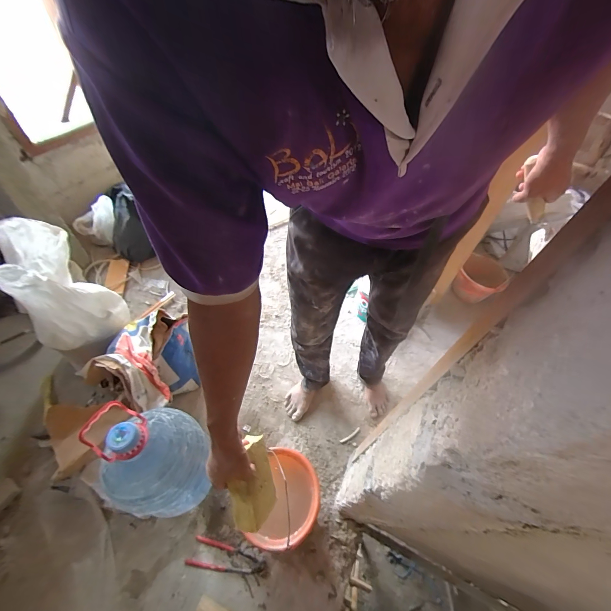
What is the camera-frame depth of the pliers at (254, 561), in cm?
81.7
